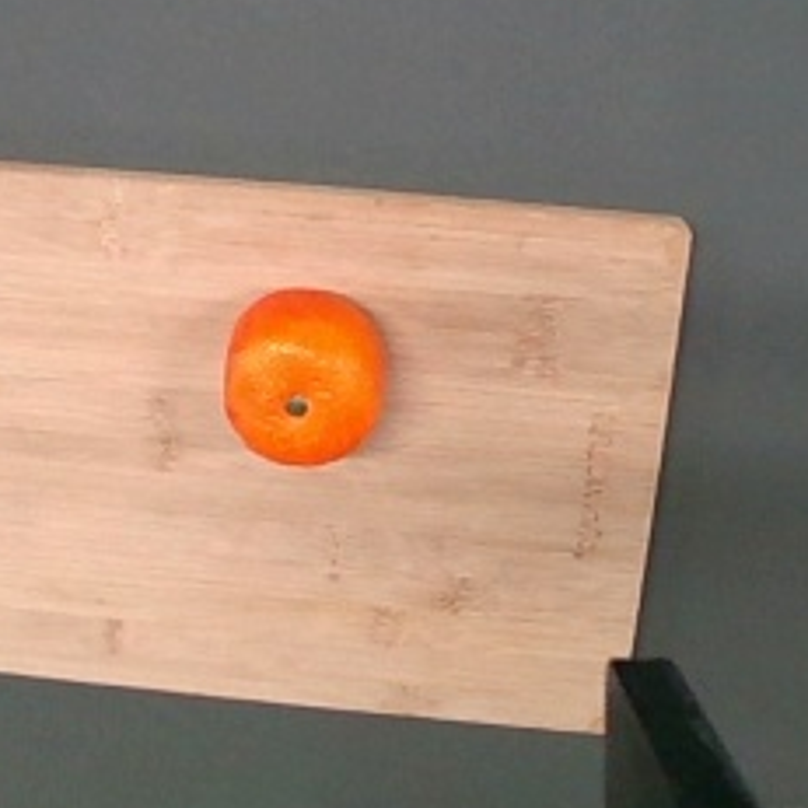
Lit by the same flash from equal distance, which of the board at (99, 536) or the orange at (302, 390) would block less of the light?
A: the orange
B: the board
A: the orange
Would a sticker reading 'bigger of the pair' be misplaced if it went on the board at (99, 536) rather than the orange at (302, 390)?
A: yes
B: no
B: no
Does a leftward nudge carry the board at (99, 536) away from the centre or toward the centre of the image?
A: away from the centre
B: toward the centre
A: away from the centre
